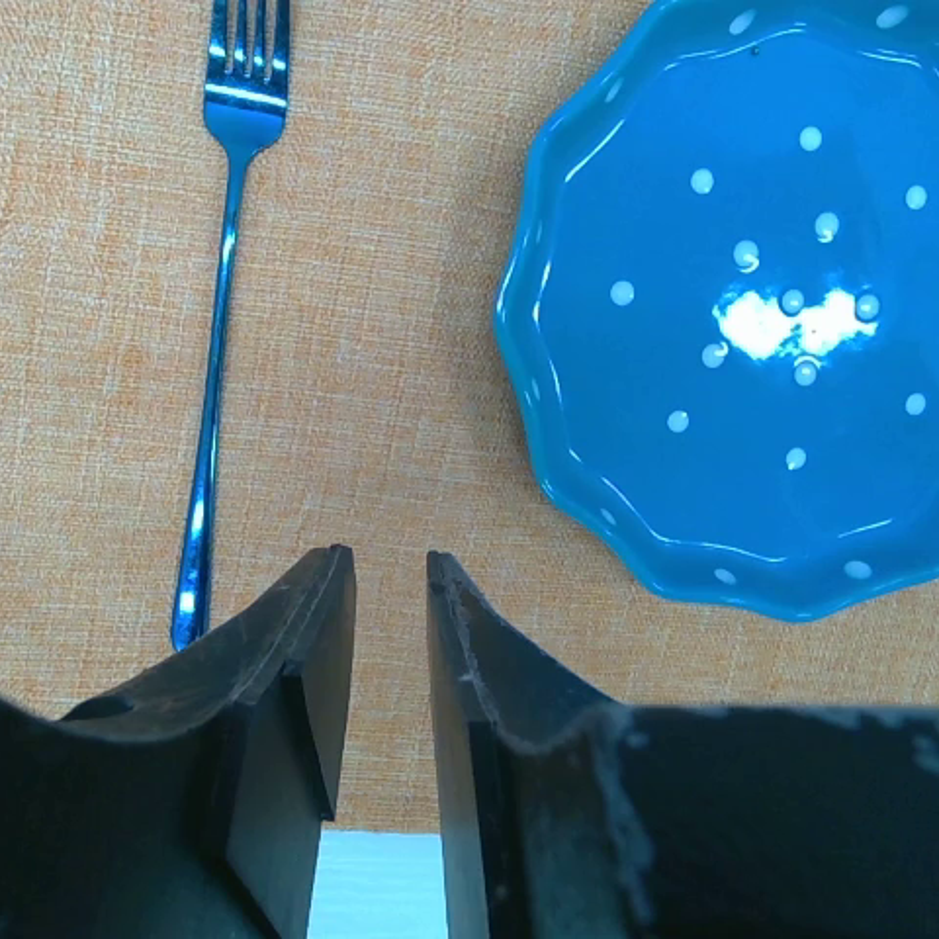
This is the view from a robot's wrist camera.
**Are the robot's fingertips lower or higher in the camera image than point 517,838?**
Higher.

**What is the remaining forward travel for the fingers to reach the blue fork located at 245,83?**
Approx. 14.6 centimeters.

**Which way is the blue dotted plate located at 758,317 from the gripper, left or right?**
Right.

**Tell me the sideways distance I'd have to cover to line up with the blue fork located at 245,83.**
Left: 4.5 centimeters.

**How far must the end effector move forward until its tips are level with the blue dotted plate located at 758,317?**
Approx. 11.4 centimeters.

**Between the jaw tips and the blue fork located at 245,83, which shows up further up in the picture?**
The blue fork located at 245,83.

